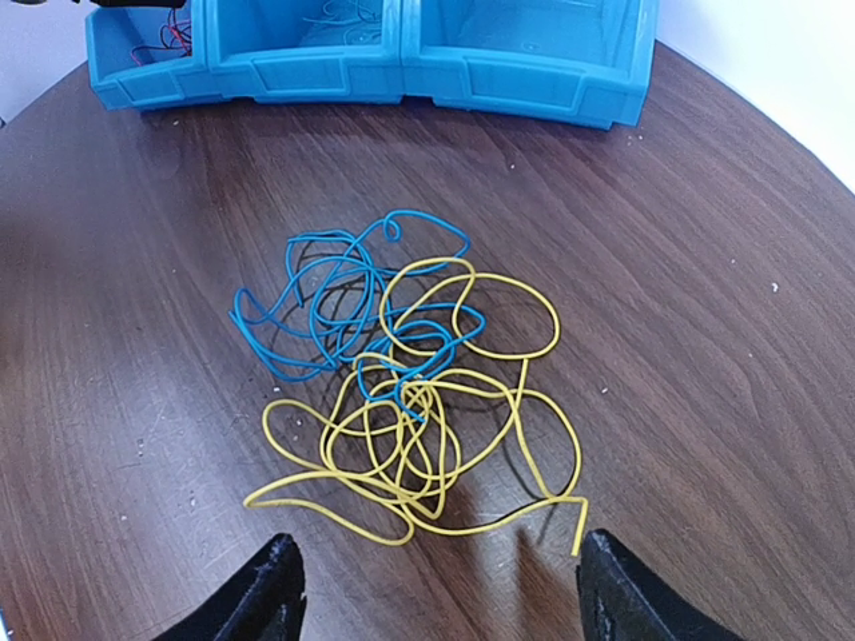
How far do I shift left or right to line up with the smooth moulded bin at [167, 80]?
21.9cm left to line up with the smooth moulded bin at [167, 80].
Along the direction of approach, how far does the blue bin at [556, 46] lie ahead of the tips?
33.3cm more.
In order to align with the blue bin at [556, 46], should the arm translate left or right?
Right, I think.
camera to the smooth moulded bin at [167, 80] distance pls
The smooth moulded bin at [167, 80] sits about 28.9cm away.
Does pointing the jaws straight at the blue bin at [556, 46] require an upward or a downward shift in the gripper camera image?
The gripper should go up.
